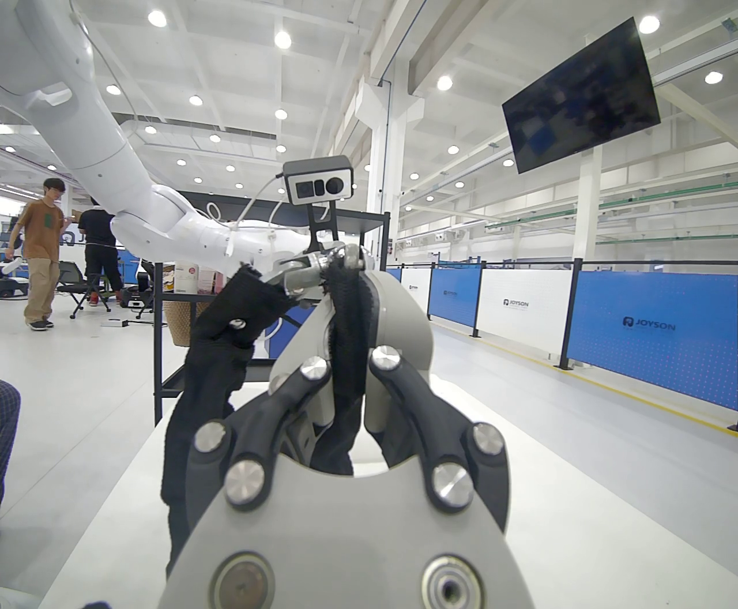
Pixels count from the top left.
Q: What's nearer the camera in this picture, point column 228, row 120 or point column 512, row 307?
(A) point column 512, row 307
(B) point column 228, row 120
A: (A)
Q: Point column 609, row 79 is how far from the camera?
(A) 7.3ft
(B) 15.5ft
(C) 10.6ft
A: (A)
Q: Which has the larger distance to the camera, point column 305, row 292 or point column 136, row 482?
(A) point column 305, row 292
(B) point column 136, row 482
A: (B)
